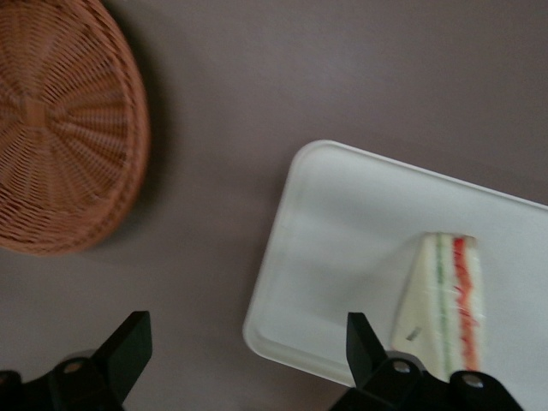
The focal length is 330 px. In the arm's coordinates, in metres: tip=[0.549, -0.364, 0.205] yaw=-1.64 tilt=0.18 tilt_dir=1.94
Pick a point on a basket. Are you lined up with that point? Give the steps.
Basket: pixel (74, 134)
Spot straight below the gripper: (293, 214)
Gap right in the image ~ -0.236 m
Gap up in the image ~ 0.086 m
Image right, in the arm's axes = (cos(yaw), sin(yaw)) = (cos(-1.64), sin(-1.64)) = (-0.069, -0.998)
Image up, in the arm's axes = (-sin(yaw), cos(yaw)) = (0.998, -0.069)
Move = gap right * image right + gap up * image up = -0.236 * (-0.069, -0.998) + 0.086 * (0.998, -0.069) = (0.102, 0.230) m
Goal = tip + move = (0.549, -0.364) + (0.102, 0.230) = (0.651, -0.134) m
Length of the move = sqrt(0.102**2 + 0.230**2) = 0.252 m
Lined up (within 0.02 m)? 0.252 >= 0.02, so no
